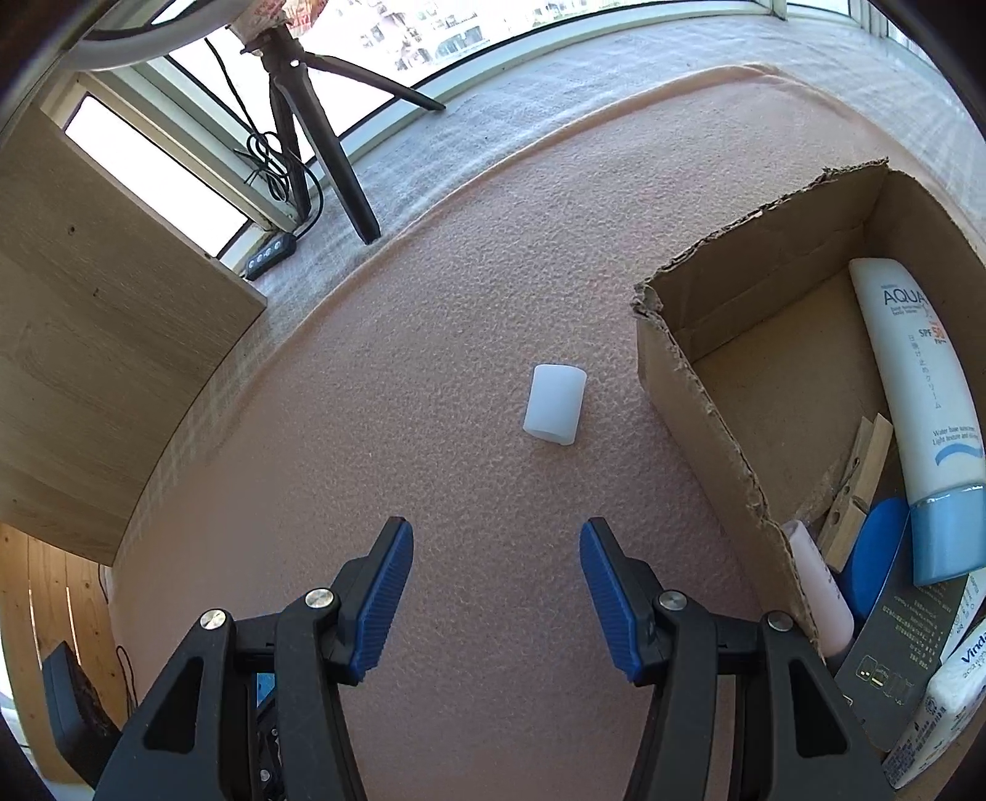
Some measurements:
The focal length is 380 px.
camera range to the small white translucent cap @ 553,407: 14 cm.
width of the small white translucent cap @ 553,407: 2 cm.
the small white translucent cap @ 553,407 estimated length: 3 cm.
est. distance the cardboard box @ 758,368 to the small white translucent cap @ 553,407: 9 cm.
